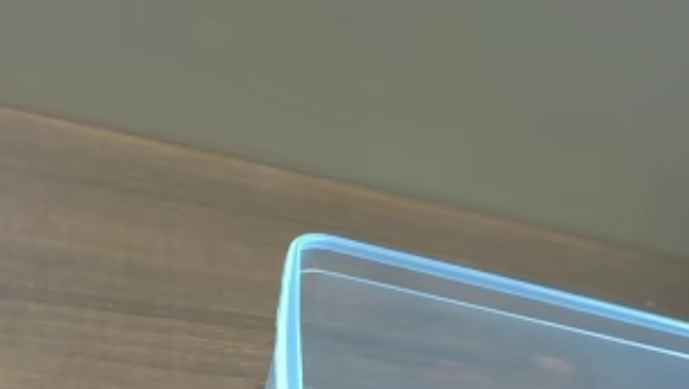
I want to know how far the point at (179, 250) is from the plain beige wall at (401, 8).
The actual distance between the point at (179, 250) and the plain beige wall at (401, 8) is close to 26.7 centimetres.
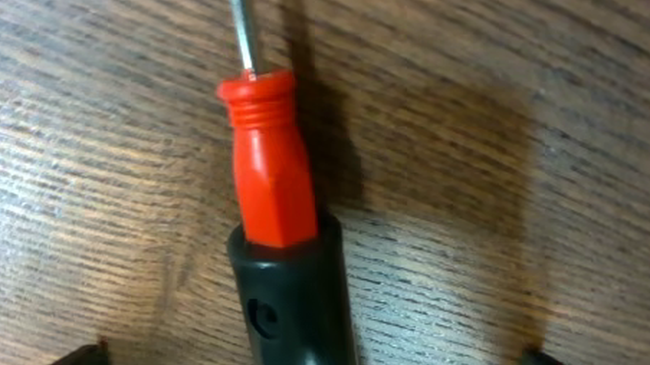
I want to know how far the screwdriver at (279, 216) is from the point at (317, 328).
The actual distance between the screwdriver at (279, 216) and the point at (317, 328) is close to 1.9 centimetres.
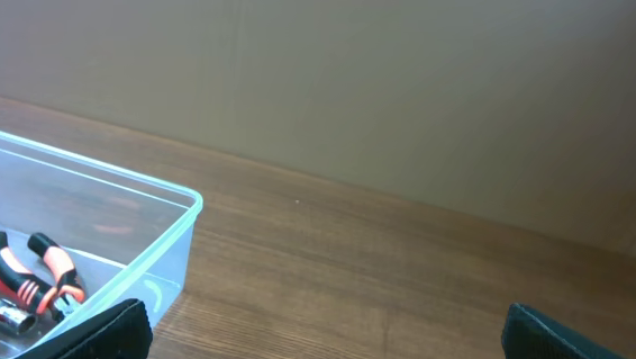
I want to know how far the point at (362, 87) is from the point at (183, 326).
The actual distance between the point at (362, 87) and the point at (183, 326) is close to 42.5 centimetres.
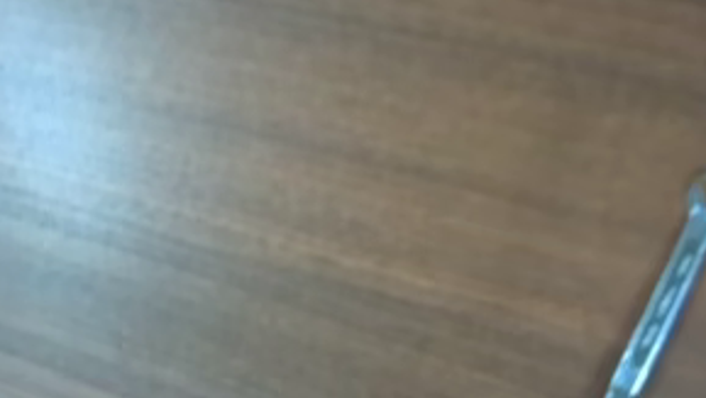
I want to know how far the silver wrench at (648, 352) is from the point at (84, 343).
The actual distance between the silver wrench at (648, 352) and the point at (84, 343) is close to 24.3 centimetres.
